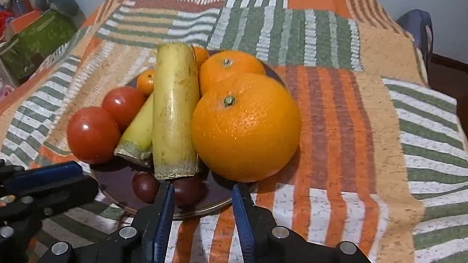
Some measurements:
I'd like to know the width of the large orange at [245, 122]. In cm, please. Roughly is fine. Spell it out.
Six centimetres
Is it the tomato at [92, 131] or the large orange at [245, 122] that's farther from the camera?
The tomato
I'd like the distance from the camera to the striped patchwork cloth. In cm, please. Roughly is fine. Spell it out.
Thirteen centimetres
